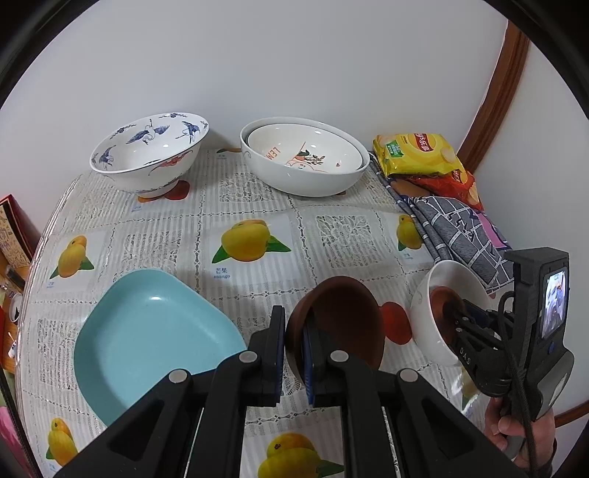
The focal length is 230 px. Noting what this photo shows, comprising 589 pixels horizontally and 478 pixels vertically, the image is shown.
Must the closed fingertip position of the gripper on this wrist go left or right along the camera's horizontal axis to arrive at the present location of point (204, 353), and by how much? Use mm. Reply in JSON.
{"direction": "left", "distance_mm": 70}

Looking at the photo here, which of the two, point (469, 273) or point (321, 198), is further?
point (321, 198)

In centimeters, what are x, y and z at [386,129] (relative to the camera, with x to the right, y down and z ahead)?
(21.3, -28.5, 41.9)

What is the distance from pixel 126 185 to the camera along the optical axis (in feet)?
0.694

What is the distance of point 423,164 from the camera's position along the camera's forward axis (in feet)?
1.150

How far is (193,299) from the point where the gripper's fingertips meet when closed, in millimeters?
81

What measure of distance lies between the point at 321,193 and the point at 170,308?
0.754 feet

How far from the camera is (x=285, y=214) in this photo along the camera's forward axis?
0.285 meters

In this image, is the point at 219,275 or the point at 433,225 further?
the point at 433,225

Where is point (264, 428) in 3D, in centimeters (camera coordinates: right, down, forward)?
(-2.2, 14.4, 14.9)

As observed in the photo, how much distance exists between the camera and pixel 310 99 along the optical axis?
342mm

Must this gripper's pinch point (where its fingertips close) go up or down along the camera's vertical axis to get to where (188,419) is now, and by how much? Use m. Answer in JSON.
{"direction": "down", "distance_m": 0.018}

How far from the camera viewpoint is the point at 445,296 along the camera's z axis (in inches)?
8.34

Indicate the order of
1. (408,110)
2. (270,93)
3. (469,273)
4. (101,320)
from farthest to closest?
(408,110) > (270,93) > (469,273) > (101,320)

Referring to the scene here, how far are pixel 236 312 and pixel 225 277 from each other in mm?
40

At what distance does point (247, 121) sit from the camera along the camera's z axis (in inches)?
13.83

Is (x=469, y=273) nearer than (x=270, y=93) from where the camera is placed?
Yes

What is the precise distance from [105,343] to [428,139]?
1.916 ft

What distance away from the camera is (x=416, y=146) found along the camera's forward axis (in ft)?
1.174

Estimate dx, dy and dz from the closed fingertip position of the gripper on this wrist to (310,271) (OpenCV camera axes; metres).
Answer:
(0.021, -0.018, 0.119)

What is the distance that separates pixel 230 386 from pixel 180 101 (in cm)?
41.1

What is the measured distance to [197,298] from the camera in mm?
159

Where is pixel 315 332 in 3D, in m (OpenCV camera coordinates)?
(0.010, 0.033, 0.092)

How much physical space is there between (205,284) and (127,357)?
10.9cm

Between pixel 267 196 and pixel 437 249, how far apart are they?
26.2 cm

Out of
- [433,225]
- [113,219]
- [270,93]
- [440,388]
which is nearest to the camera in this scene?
[440,388]

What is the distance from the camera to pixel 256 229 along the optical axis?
0.860 ft
